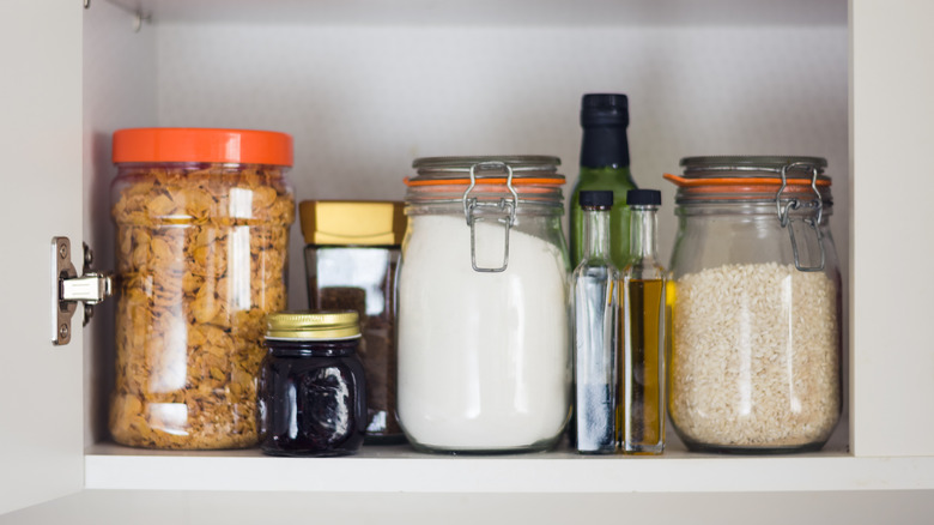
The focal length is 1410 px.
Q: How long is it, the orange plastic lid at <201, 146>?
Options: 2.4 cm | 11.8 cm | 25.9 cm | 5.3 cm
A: 11.8 cm
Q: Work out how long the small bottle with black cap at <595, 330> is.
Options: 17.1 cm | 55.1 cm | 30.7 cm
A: 17.1 cm
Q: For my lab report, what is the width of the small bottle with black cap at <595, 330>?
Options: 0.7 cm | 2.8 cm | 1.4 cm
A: 2.8 cm
